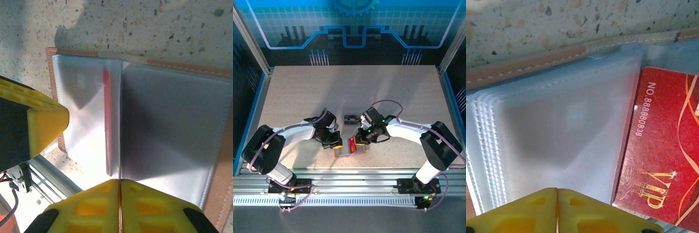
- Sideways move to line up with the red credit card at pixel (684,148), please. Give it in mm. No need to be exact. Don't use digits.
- Right: fifty-three millimetres
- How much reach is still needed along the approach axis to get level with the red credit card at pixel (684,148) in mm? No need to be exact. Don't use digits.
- Twenty millimetres
